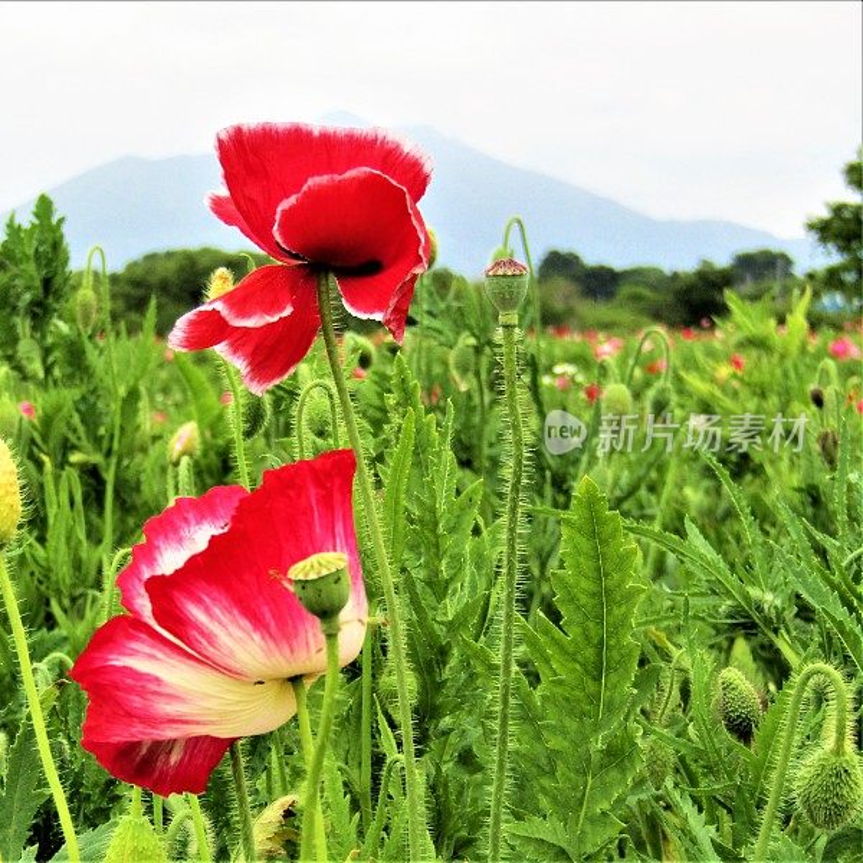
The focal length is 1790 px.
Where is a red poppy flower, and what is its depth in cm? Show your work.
Position in the image: (217, 626)
Edge pixels: (114, 775), (338, 450)
Size in the image = sqrt((338 - 114)^2 + (775 - 450)^2) = 395 px
Actual size ≈ 7.7 cm
Depth = focal length * actual size / size in the image = 1790 * 7.7 / 395 = 34.9 cm
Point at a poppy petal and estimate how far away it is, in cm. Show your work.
Position in the image: (255, 580)
Edge pixels: (212, 663), (350, 450)
Size in the image = sqrt((350 - 212)^2 + (663 - 450)^2) = 254 px
Actual size ≈ 4.9 cm
Depth = focal length * actual size / size in the image = 1790 * 4.9 / 254 = 34.5 cm
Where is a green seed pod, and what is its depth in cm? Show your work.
Position in the image: (322, 587)
Edge pixels: (317, 554), (331, 633)
Size in the image = sqrt((331 - 317)^2 + (633 - 554)^2) = 80 px
Actual size ≈ 1.4 cm
Depth = focal length * actual size / size in the image = 1790 * 1.4 / 80 = 31.3 cm
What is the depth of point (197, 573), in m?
0.339
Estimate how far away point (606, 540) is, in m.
0.391
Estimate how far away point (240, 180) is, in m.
0.384
